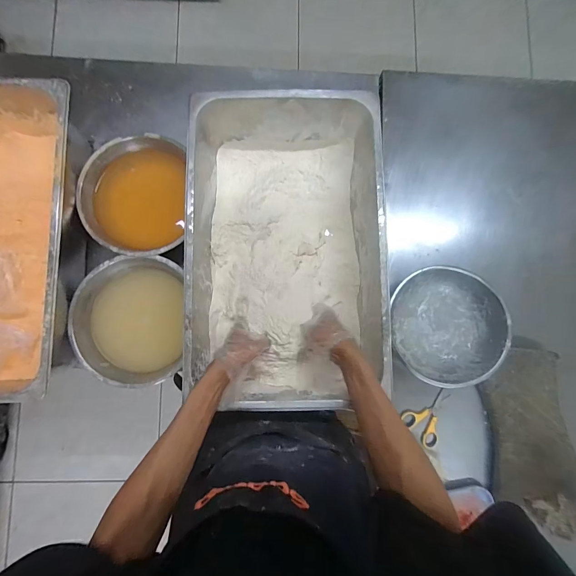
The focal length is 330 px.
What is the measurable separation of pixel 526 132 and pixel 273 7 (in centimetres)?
189.8

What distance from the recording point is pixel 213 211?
0.66m

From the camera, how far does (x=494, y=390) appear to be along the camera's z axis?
0.64 meters

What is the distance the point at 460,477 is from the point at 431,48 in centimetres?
236.9

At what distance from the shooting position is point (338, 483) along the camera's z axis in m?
0.41

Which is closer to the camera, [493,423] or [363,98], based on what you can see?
[363,98]

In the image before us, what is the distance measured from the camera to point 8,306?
2.008 feet

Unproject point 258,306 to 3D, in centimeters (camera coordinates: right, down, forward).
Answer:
(-5.2, 3.2, 57.9)

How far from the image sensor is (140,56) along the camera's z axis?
1.89 m

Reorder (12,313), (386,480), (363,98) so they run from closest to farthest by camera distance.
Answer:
(386,480)
(363,98)
(12,313)

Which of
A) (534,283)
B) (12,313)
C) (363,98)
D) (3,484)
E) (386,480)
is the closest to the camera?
(386,480)

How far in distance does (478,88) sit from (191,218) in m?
0.70

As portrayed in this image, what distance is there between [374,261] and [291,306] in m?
0.16

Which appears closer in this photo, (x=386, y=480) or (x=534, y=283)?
(x=386, y=480)

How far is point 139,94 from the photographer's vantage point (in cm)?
72.4

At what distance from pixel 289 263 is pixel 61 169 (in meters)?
0.42

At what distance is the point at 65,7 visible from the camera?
172.3 cm

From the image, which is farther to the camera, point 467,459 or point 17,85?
point 467,459

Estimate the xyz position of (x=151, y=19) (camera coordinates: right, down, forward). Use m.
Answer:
(-0.748, -1.471, 1.807)

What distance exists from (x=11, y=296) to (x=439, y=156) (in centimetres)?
90.8

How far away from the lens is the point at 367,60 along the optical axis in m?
1.94

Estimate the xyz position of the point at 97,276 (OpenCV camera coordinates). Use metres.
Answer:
(-0.344, -0.021, 0.595)

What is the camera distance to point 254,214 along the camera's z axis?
65.0 cm
